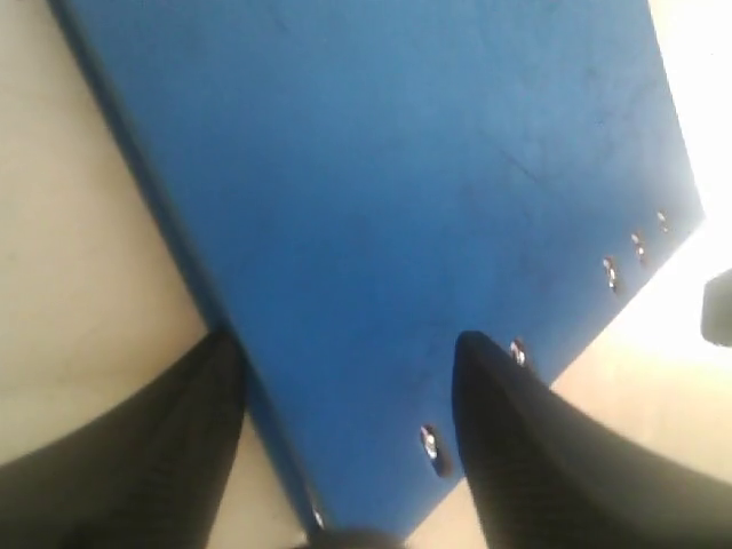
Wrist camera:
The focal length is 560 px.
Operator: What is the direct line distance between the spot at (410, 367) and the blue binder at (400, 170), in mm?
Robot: approximately 52 mm
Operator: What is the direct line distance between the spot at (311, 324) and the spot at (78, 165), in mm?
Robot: approximately 58 mm
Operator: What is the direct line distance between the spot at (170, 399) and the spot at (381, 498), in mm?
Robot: approximately 78 mm
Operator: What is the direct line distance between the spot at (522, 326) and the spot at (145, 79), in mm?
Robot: approximately 131 mm
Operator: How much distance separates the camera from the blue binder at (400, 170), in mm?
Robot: approximately 150 mm
